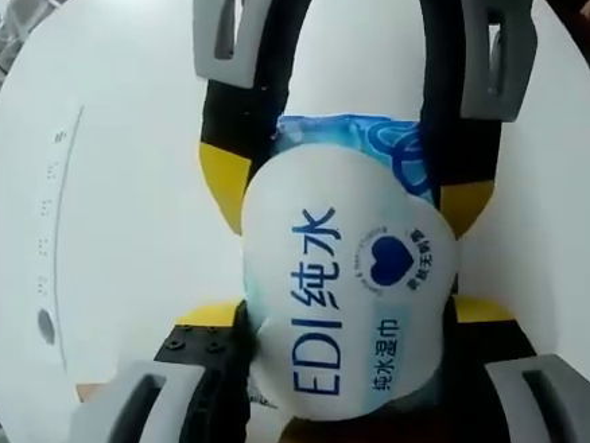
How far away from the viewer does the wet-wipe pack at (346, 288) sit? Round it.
3 in
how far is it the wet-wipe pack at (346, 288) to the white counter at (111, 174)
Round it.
9 in
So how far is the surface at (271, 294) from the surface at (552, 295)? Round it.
7 in
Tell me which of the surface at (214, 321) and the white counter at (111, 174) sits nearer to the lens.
the surface at (214, 321)
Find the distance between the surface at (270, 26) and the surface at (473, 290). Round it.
7 in
